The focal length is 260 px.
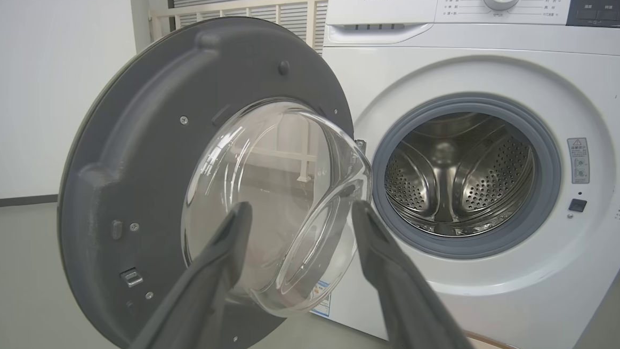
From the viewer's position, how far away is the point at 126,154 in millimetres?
203

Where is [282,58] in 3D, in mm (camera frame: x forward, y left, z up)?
(306, 32, 139)

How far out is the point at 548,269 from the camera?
0.496 meters

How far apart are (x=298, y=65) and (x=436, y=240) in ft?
1.613

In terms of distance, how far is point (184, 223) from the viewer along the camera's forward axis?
0.839ft

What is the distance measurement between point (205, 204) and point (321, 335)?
610 mm

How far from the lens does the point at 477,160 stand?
773 millimetres

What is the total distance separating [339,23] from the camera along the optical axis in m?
0.504

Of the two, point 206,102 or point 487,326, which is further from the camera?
point 487,326

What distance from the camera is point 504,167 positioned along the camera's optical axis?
2.452ft

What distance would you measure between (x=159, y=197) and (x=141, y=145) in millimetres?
50

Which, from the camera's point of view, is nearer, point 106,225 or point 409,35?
point 106,225

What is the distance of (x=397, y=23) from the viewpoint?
46.8 cm

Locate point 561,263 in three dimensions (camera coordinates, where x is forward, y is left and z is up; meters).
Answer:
(0.482, -0.471, -0.167)

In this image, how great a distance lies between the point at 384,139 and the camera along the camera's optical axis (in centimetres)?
55.0

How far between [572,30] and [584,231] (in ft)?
1.141

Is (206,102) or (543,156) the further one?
(543,156)
